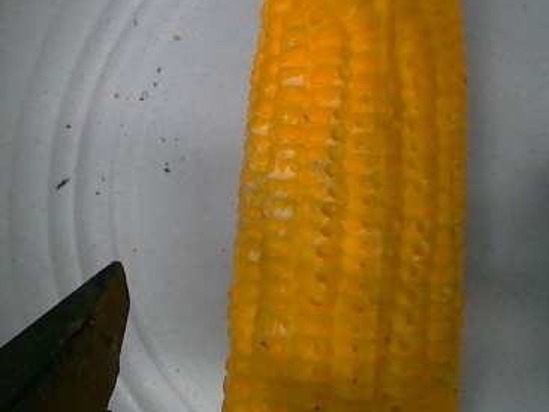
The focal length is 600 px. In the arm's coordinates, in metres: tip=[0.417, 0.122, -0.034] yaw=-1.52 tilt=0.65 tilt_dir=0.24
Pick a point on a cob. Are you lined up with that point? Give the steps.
Cob: pixel (346, 301)
Spot straight below the gripper: (361, 272)
Error right in the picture ≈ -0.002 m
Error up in the picture ≈ -0.006 m
Picture right, in the arm's axes = (cos(yaw), sin(yaw)) = (cos(-1.52), sin(-1.52)) = (0.051, -0.999)
Picture up, in the arm's axes = (-sin(yaw), cos(yaw)) = (0.999, 0.051)
Move = error right · picture right + error up · picture up = -0.002 · (0.051, -0.999) + (-0.006) · (0.999, 0.051) = (-0.006, 0.002) m
Goal = tip + move = (0.417, 0.122) + (-0.006, 0.002) = (0.411, 0.124) m
Length of the move = √((-0.006)² + 0.002²) = 0.006 m
Lined up (within 0.02 m)? 0.006 < 0.02, so yes
